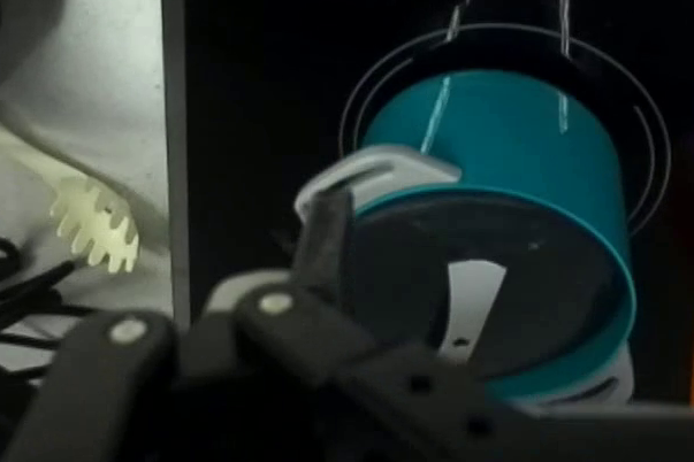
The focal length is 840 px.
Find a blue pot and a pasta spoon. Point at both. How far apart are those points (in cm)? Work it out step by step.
Blue pot: at (515, 128), depth ≈ 29.6 cm
Pasta spoon: at (89, 213), depth ≈ 41.3 cm
Offset across the image ≈ 19.9 cm
Depth offset = 41.3 − 29.6 = 11.7 cm
Straight-line distance = √(offset across the image² + depth offset²) = √(19.9² + 11.7²) = 23.1 cm
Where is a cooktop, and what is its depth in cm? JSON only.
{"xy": [274, 39], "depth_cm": 34.8}
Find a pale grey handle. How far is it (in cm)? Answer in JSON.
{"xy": [472, 299], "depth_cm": 28.2}
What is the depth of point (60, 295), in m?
0.444
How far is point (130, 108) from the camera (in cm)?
38.8
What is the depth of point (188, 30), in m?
0.352
